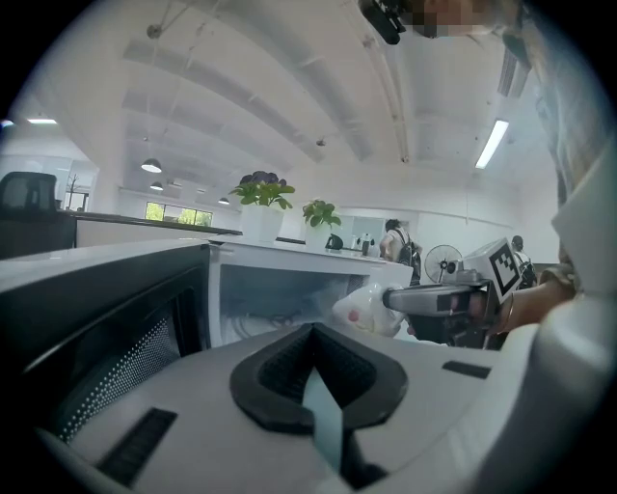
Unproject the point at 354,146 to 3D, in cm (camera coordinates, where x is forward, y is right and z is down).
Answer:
(294.4, 103.6, -242.4)

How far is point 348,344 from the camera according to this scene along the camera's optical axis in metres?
0.069

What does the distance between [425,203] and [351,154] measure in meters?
2.158

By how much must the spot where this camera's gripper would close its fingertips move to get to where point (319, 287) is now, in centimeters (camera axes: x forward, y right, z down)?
(33.0, 2.1, 6.5)

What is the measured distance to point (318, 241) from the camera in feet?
1.322

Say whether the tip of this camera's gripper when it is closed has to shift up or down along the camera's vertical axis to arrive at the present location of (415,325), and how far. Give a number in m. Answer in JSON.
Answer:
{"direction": "down", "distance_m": 0.055}

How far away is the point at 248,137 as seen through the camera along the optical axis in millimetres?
3072

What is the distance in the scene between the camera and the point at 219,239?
18.3 centimetres

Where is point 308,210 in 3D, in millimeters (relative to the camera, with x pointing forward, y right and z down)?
(391, -4, -104)

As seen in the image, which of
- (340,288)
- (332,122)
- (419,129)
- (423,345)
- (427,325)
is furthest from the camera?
(332,122)

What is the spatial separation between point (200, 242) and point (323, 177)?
4.472 m

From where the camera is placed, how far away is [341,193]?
12.296 ft

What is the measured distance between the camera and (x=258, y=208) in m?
0.267

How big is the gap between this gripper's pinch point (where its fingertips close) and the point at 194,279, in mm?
127

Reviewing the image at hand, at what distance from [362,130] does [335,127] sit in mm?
591

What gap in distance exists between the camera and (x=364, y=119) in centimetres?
212.3

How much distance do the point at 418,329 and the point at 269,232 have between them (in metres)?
0.308

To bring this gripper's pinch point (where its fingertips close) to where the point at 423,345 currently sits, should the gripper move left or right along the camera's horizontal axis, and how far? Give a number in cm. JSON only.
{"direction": "right", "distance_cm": 4.9}

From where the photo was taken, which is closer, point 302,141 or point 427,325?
point 427,325

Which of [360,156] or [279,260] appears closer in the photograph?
[279,260]

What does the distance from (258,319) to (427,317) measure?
0.359 metres

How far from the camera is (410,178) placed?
283.4 centimetres

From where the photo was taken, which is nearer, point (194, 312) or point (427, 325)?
point (194, 312)

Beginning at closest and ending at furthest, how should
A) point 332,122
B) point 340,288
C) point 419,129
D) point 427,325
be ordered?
point 427,325 < point 340,288 < point 419,129 < point 332,122

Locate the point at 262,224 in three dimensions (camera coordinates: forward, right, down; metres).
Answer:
(0.274, -0.093, -0.048)

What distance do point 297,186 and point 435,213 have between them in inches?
154.37

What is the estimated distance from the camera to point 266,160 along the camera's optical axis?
402.8 cm
